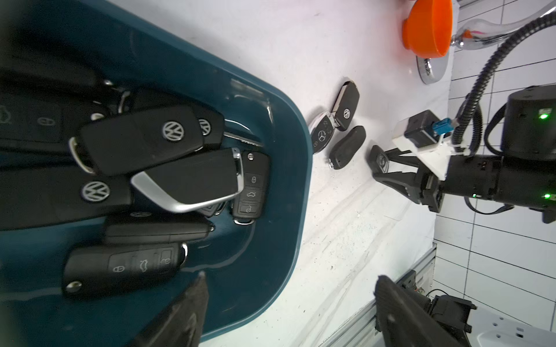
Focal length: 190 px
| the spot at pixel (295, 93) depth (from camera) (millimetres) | 240 |
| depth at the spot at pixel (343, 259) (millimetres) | 329 |
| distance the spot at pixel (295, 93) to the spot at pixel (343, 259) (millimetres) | 259 |
